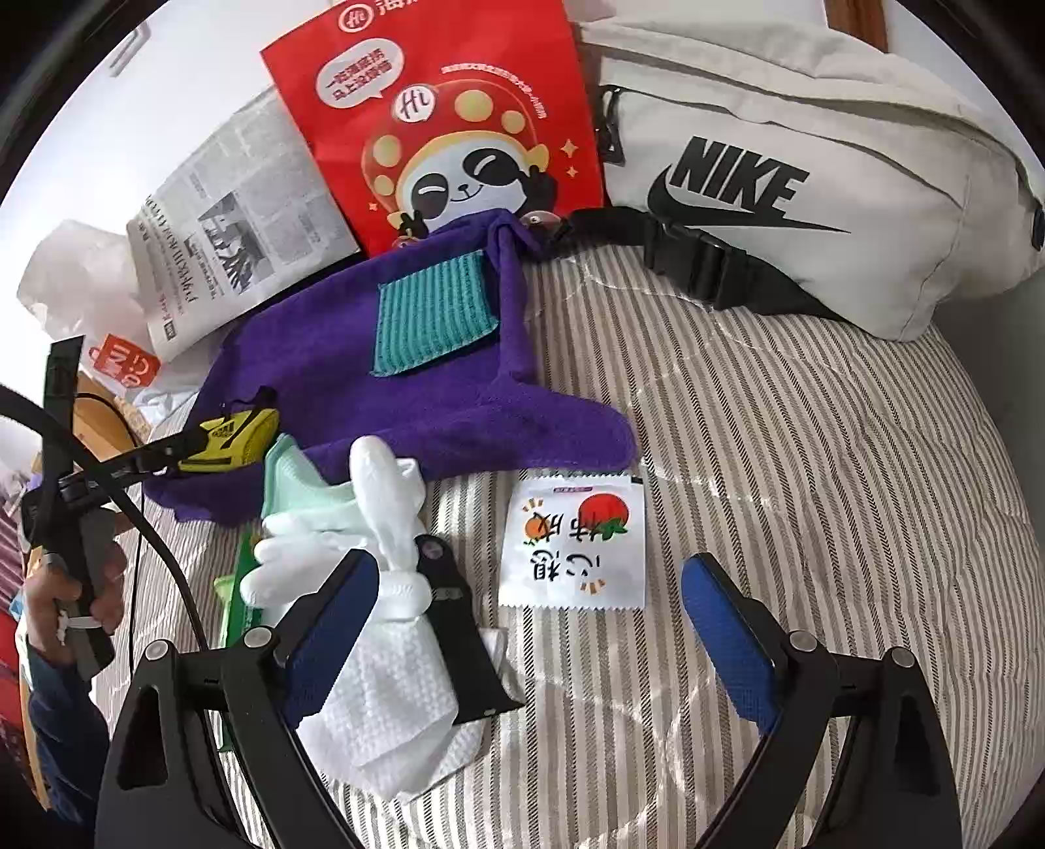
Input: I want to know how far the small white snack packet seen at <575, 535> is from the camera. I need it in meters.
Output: Approximately 0.18 meters.
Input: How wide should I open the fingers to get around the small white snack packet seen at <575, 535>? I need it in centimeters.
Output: Approximately 6 centimeters.
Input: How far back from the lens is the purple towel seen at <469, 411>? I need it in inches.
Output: Approximately 7 inches.
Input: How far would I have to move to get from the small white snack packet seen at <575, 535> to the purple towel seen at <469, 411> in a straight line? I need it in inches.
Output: Approximately 3 inches.
